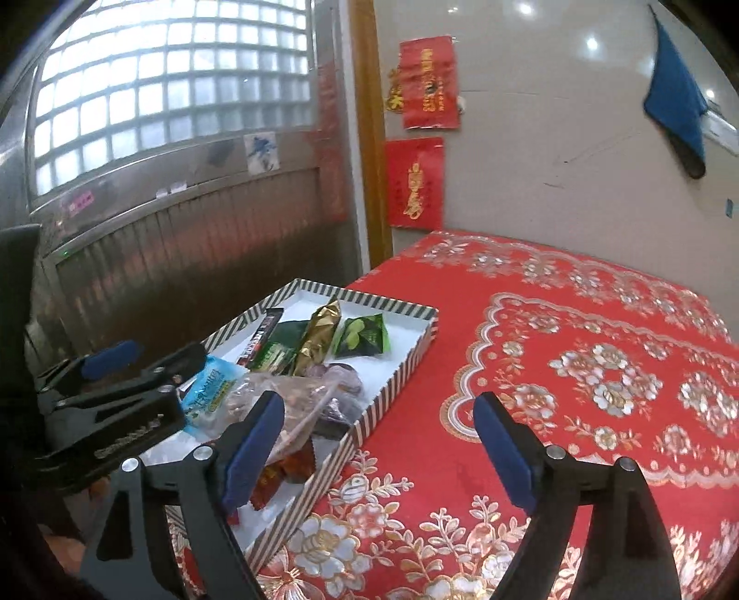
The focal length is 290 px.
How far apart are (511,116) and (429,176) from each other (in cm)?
28.5

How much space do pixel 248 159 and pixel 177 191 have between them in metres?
0.16

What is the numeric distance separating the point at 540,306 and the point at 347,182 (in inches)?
22.87

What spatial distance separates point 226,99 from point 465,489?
67.0 centimetres

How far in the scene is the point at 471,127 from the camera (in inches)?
22.56

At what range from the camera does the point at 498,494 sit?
0.17 m

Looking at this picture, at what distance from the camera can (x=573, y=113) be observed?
16.18 inches

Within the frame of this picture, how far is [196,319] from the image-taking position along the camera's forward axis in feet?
1.49

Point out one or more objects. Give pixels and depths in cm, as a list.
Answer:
- red floral tablecloth (578, 369): 26.6 cm

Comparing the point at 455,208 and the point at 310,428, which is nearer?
the point at 310,428

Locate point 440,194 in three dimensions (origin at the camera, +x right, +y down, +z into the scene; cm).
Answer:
(17.1, -32.8, 69.4)

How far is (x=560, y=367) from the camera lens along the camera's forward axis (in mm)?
273

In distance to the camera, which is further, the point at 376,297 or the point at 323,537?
the point at 376,297

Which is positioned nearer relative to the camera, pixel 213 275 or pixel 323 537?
pixel 323 537

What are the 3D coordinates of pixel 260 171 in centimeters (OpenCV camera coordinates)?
(-23.0, -28.9, 47.6)

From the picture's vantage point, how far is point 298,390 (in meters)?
0.19

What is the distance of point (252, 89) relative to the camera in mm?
392

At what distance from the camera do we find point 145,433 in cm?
8.0
